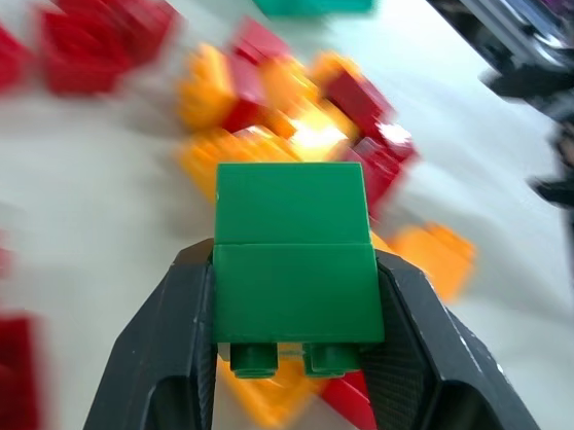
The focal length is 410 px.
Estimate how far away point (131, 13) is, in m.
0.19
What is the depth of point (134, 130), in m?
0.18
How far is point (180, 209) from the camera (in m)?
0.17
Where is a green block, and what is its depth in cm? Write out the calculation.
Pixel: (270, 204)
Edges: (216, 204), (365, 202)
Size in pixels = √((365 - 216)² + (204 - 202)²) = 149 px
Actual size ≈ 3.1 cm
Distance = focal length × actual size / size in pixels = 410 × 3.1 / 149 = 8.5 cm
